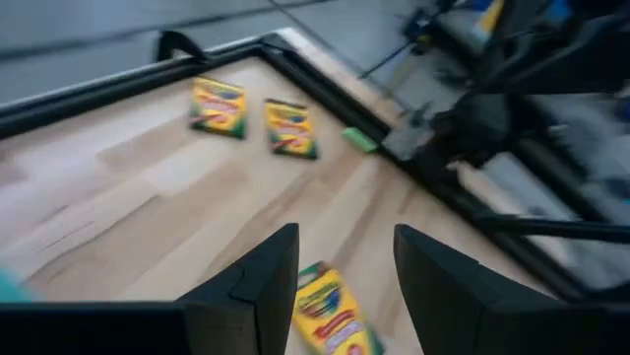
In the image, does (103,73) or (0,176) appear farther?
(103,73)

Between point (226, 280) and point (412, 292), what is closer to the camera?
point (226, 280)

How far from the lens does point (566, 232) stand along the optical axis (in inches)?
18.53

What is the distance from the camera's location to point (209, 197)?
1.157 feet

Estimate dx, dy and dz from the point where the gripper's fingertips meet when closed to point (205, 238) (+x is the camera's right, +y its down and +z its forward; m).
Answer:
(-0.124, 0.039, 0.213)

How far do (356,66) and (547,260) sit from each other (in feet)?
8.146

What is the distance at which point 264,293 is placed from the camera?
64 mm

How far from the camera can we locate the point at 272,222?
14.61 inches

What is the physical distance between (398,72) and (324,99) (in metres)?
2.766

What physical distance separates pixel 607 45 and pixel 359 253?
30.2 centimetres

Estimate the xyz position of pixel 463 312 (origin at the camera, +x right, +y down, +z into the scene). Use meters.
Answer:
(0.030, 0.027, 0.065)

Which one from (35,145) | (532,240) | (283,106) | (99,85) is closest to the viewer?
(35,145)

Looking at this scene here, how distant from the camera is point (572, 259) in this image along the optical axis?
59.6 centimetres

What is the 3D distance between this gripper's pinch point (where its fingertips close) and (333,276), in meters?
0.257

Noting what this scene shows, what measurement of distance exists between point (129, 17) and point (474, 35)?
189.6cm

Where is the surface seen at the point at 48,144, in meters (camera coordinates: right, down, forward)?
(-0.263, -0.035, 0.309)

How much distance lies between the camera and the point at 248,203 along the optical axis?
0.372 meters

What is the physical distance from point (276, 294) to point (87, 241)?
0.907ft

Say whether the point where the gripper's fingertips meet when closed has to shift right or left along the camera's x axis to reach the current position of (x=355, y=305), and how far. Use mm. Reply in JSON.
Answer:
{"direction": "right", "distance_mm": 30}

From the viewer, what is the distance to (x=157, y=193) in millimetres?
328

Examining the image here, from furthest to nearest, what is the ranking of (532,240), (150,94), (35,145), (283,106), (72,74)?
(72,74) → (532,240) → (283,106) → (150,94) → (35,145)

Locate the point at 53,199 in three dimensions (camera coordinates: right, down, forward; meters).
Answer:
(-0.235, 0.017, 0.281)

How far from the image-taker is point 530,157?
750mm

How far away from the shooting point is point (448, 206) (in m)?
0.547

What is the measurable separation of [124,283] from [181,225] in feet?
0.238

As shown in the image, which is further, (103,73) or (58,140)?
(103,73)

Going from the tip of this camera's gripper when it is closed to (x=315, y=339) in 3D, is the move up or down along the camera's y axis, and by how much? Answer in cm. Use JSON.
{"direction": "down", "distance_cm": 13.1}
